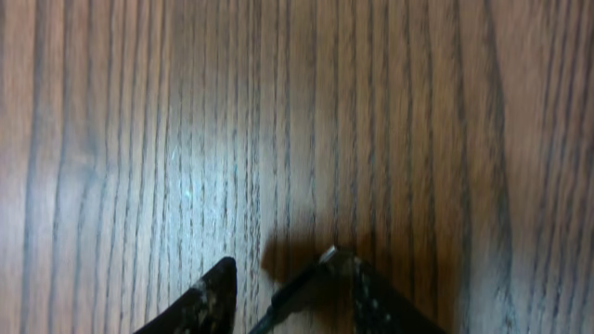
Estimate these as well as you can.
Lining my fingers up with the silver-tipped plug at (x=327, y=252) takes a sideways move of 1 cm to the right.
